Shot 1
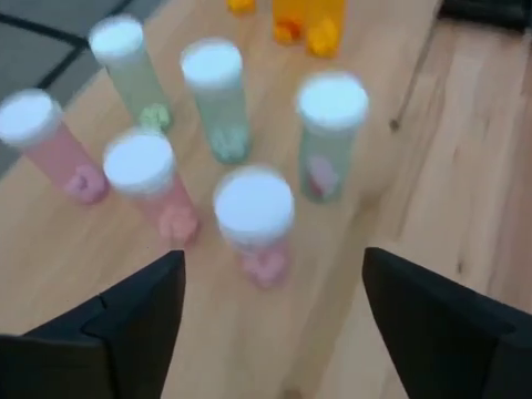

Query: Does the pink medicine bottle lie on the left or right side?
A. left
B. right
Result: A.
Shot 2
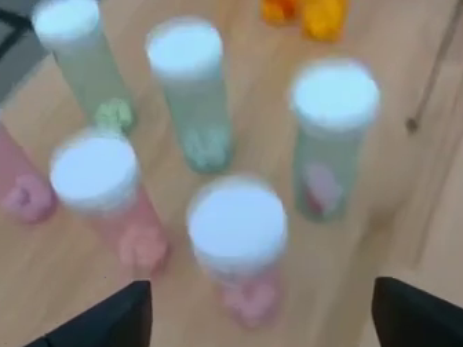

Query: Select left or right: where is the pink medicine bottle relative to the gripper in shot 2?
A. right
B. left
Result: B.
